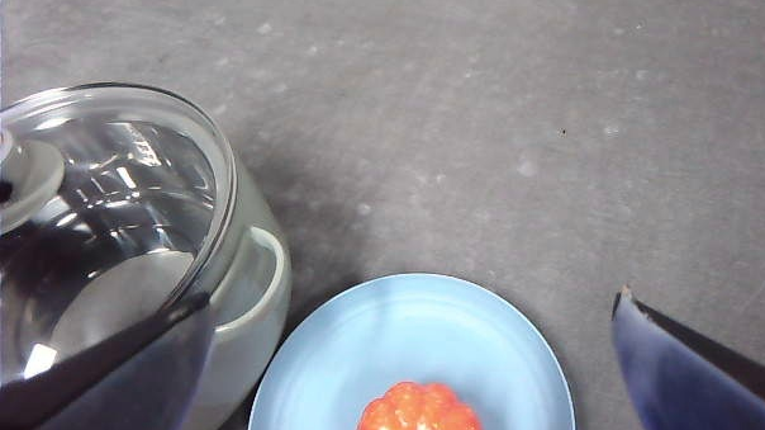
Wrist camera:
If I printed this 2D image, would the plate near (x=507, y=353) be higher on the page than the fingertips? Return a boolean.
False

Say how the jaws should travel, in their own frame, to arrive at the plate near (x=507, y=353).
Right 6.2 cm, down 16.4 cm, forward 20.5 cm

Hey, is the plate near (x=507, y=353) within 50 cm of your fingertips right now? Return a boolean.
True

